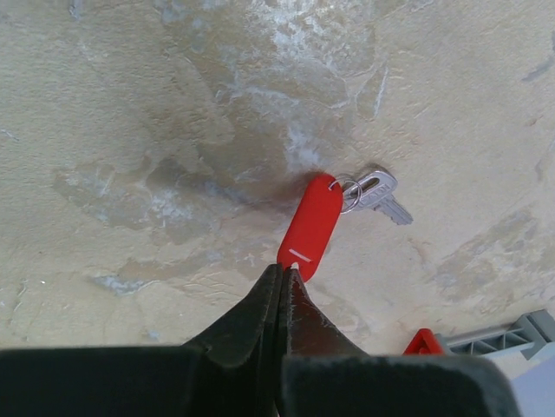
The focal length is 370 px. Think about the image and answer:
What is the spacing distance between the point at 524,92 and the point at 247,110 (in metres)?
0.124

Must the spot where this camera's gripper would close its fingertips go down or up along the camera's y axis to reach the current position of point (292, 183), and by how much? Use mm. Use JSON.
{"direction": "up", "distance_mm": 36}

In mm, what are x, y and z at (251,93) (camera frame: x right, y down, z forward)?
(-9, -40, 129)

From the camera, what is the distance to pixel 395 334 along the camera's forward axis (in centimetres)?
29.0

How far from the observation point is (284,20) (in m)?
0.116

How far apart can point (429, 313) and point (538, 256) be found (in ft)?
0.301

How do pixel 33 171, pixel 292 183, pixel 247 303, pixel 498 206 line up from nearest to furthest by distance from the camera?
1. pixel 247 303
2. pixel 33 171
3. pixel 292 183
4. pixel 498 206

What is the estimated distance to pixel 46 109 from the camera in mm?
118

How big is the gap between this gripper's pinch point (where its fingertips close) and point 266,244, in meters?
0.036

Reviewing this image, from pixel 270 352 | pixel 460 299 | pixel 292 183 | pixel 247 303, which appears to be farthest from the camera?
pixel 460 299

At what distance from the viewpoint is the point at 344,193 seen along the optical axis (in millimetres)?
169

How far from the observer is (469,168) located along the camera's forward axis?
182mm

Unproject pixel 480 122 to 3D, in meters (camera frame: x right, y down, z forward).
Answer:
(0.093, -0.039, 0.163)

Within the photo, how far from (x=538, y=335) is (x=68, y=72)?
403 mm

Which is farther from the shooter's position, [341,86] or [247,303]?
[341,86]

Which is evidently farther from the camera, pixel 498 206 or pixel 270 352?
pixel 498 206

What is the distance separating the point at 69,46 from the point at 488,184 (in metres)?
0.196

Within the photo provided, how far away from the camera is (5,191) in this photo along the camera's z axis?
0.434 ft

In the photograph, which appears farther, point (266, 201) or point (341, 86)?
point (266, 201)

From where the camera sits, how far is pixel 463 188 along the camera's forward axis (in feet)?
0.630

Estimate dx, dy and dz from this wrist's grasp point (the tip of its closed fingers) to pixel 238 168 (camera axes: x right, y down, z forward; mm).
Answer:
(-17, -41, 0)

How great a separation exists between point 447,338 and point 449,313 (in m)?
0.049

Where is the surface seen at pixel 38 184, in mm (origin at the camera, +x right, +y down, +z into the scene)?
(-82, -8, 133)

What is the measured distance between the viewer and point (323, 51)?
0.125m

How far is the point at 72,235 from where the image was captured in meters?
0.152

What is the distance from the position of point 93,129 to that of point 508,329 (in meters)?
0.384

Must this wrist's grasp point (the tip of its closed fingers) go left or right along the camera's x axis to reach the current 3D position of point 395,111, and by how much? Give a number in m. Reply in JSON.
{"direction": "right", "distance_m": 0.045}
